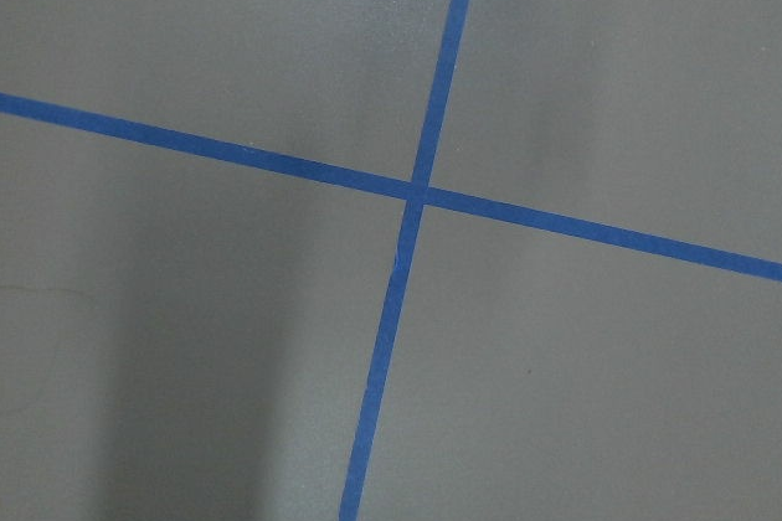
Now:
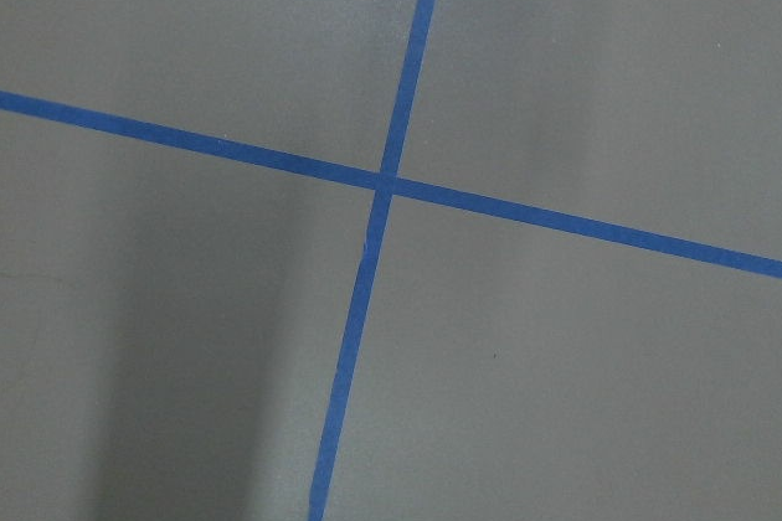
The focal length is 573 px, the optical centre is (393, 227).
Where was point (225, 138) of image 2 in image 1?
[250, 146]
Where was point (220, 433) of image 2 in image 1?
[246, 451]
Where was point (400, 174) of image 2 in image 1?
[432, 183]
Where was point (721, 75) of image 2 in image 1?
[765, 79]
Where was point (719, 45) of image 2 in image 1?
[763, 48]
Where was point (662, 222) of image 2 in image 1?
[702, 233]
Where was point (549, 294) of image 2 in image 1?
[585, 308]
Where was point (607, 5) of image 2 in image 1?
[648, 6]
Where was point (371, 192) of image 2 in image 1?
[402, 203]
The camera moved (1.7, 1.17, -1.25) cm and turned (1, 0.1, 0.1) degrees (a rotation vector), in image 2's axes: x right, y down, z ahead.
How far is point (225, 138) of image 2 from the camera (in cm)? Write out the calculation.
In image 1: (250, 146)
Lens distortion: small
Without the rotation = (250, 146) rotated by (-1, -0.1, -0.1) degrees = (249, 156)
Shift in x = 249 - 225 = 24 px
Pixels from centre = 249 - 393 = -144 px
Depth = (focal length * move right - pixels from centre * move ahead) / shift = (573 * 1.7 - (-144) * (-1.25)) / 24 = (974.1 - 180) / 24 = 794.1 / 24 = 33.1 cm
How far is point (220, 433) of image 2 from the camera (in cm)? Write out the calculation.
In image 1: (246, 451)
Lens distortion: small
Without the rotation = (246, 451) rotated by (-1, -0.1, -0.1) degrees = (244, 463)
Shift in y = 463 - 433 = 30 px
Pixels from centre = 463 - 227 = 236 px
Depth = (focal length * move down - pixels from centre * move ahead) / shift = (573 * 1.17 - 236 * (-1.25)) / 30 = (670.41 - (-295)) / 30 = 965.41 / 30 = 32.2 cm
